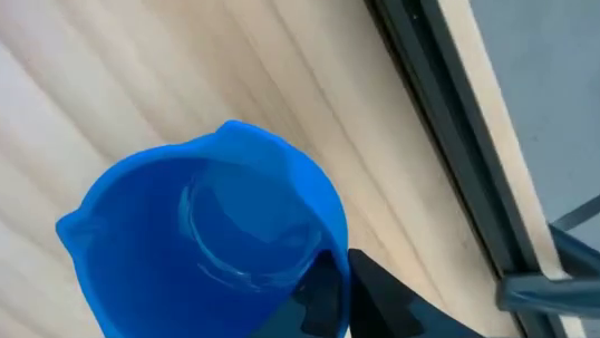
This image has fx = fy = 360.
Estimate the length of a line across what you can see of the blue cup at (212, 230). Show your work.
Real size ≈ 8.0 cm
Endpoints: (57, 230), (346, 231)
Size in the image = √((346 − 57)² + (231 − 230)²) = 289 px
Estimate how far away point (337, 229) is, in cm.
9.7
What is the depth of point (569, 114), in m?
1.059
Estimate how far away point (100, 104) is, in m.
0.152
